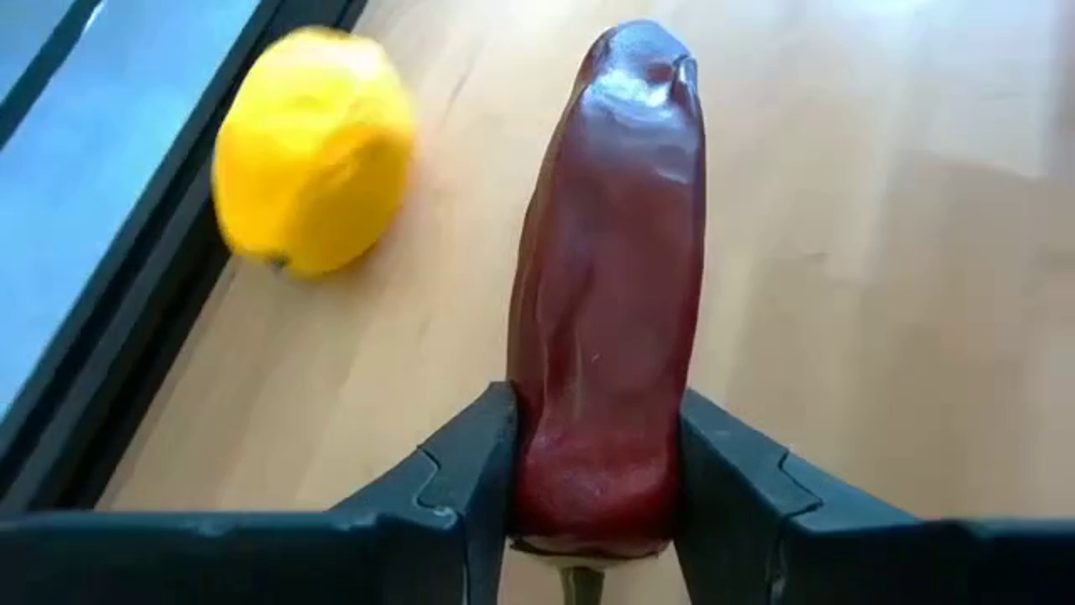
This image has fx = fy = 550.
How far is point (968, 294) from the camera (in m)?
0.160
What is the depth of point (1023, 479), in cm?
14.4
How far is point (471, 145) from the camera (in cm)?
17.9
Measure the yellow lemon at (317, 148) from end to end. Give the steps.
Physical size ≈ 6.5 cm
Edge pixels: (276, 261), (359, 36)
Apparent size = √((359 - 276)² + (261 - 36)²) = 240 px
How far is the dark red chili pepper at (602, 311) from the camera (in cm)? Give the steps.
Physical size ≈ 3.3 cm
Edge pixels: (511, 301), (696, 322)
Apparent size = √((696 - 511)² + (322 - 301)²) = 186 px
Distance from the camera = focal length · physical size / apparent size = 550 · 3.3 / 186 = 9.8 cm
